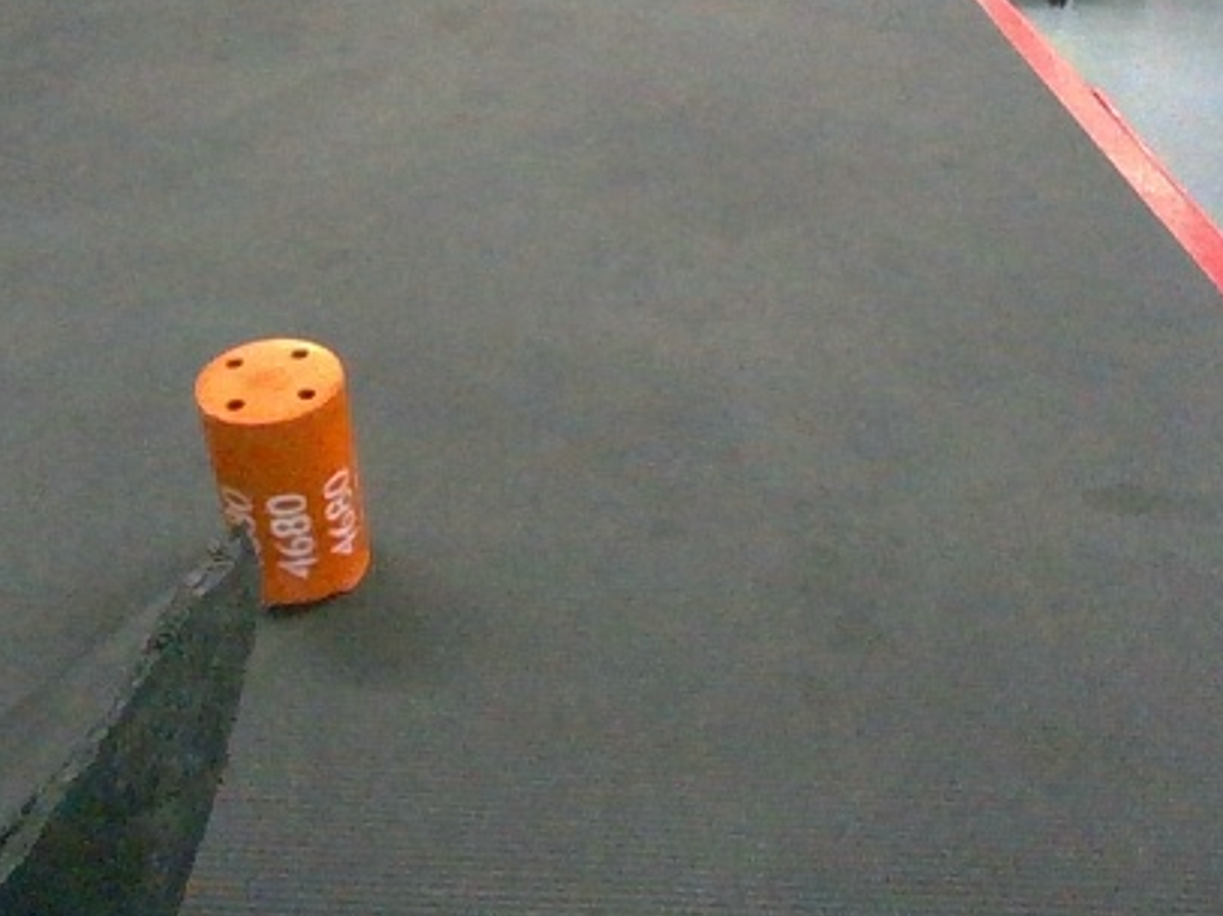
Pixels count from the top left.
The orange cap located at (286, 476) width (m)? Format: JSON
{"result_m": 0.042}
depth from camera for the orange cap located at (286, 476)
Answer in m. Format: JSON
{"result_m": 0.364}
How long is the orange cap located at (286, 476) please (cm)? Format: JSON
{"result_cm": 8.7}
